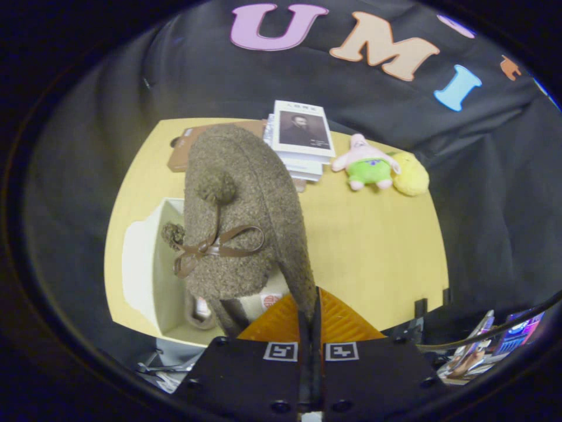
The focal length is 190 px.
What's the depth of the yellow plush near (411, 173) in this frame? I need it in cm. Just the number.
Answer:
54.6
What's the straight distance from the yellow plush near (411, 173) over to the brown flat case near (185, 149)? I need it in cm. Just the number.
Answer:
73.3
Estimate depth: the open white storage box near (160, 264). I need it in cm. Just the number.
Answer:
26.4
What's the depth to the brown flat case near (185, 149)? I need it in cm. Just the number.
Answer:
47.8
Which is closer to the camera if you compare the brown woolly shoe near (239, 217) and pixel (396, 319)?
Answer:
brown woolly shoe near (239, 217)
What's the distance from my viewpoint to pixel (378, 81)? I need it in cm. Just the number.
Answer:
51.6
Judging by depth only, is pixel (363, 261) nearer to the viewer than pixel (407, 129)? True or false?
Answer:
True.
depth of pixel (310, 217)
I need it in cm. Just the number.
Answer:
50.5
